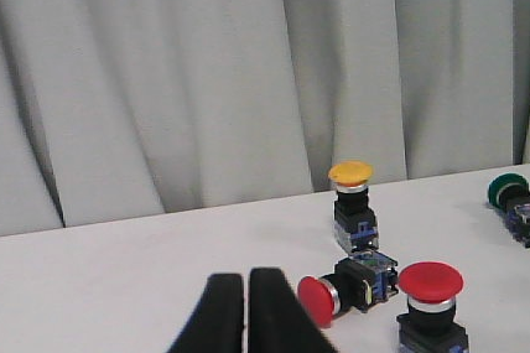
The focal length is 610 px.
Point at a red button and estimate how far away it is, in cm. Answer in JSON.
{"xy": [432, 283], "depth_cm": 36.1}
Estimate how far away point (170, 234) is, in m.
0.636
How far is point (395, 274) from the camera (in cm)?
47.8
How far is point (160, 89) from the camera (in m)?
0.645
